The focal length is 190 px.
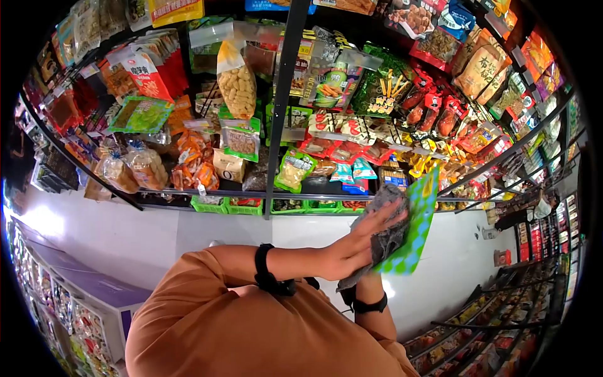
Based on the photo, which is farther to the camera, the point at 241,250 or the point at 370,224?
the point at 241,250

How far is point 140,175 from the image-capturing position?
0.755 m

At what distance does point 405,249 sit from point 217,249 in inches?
12.02

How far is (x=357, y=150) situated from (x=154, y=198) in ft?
4.901

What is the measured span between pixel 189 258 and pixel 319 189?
92.0 cm

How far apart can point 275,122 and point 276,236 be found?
117.2 centimetres

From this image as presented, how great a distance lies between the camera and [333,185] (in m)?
1.151

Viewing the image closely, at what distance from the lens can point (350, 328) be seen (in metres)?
0.263

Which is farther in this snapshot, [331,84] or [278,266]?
[331,84]

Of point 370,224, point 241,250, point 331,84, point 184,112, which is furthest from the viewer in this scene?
point 184,112

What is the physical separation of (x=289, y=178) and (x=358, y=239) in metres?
0.780

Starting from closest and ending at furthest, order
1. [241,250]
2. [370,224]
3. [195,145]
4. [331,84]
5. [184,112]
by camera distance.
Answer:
[370,224] < [241,250] < [331,84] < [184,112] < [195,145]

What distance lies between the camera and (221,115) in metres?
0.600

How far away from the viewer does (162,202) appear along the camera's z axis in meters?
1.248

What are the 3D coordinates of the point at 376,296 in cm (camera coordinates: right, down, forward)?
(14.9, 20.4, 30.8)

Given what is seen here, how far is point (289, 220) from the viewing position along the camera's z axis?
1.640 m

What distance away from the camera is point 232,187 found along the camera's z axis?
1.046 metres

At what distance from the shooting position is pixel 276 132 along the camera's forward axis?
1.704 feet

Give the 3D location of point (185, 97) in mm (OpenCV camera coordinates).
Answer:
(-431, -354, 580)

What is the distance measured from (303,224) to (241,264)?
1579 millimetres

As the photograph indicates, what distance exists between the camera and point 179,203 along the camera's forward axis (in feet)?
4.222

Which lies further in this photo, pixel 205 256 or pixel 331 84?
pixel 331 84

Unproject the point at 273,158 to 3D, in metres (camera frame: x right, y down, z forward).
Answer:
(-0.086, -0.109, 0.651)
